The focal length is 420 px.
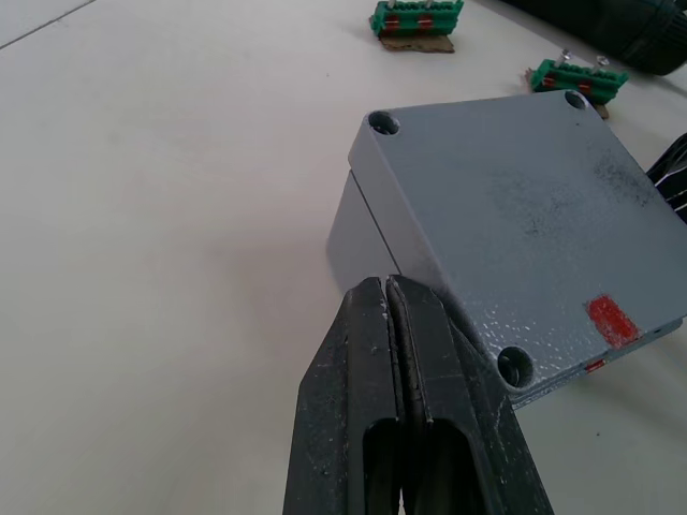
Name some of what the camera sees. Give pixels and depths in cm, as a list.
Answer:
- red sticker [614,319]: 9.4 cm
- lid [505,214]: 10.1 cm

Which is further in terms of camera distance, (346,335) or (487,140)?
(487,140)

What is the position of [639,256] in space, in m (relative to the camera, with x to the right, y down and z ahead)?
(0.075, 0.000, 0.106)

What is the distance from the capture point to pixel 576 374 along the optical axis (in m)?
0.10

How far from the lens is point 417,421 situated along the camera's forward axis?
0.06 meters

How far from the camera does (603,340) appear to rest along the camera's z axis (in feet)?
0.30

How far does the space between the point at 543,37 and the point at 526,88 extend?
0.201 feet

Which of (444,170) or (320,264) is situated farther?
(320,264)

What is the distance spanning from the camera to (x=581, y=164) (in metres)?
0.12

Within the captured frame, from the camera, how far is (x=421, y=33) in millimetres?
228

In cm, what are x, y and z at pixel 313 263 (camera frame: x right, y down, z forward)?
(-1.1, 0.2, 15.0)

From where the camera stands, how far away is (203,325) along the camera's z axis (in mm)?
131

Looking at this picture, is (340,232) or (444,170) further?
(340,232)

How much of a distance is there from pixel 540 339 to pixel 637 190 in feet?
0.21

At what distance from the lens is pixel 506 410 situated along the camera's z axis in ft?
0.20

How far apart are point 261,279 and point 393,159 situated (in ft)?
0.22

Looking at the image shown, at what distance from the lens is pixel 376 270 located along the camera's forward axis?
115 millimetres

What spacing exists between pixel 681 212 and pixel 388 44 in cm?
15.9
